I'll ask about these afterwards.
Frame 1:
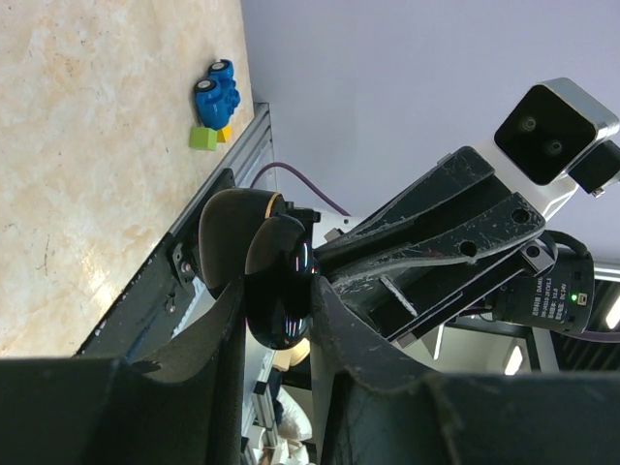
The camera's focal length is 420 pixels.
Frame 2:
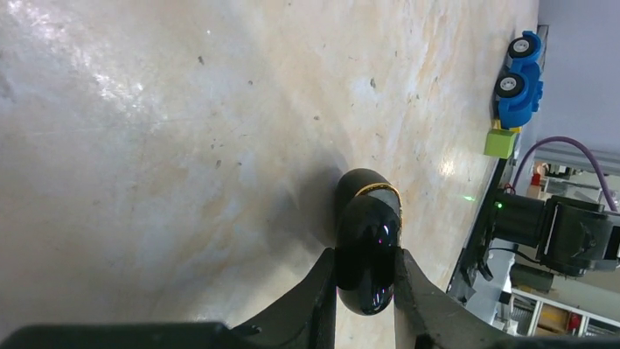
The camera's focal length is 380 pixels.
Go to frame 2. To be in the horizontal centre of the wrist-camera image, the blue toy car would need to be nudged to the left.
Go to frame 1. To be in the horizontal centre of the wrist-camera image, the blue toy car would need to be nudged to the right.
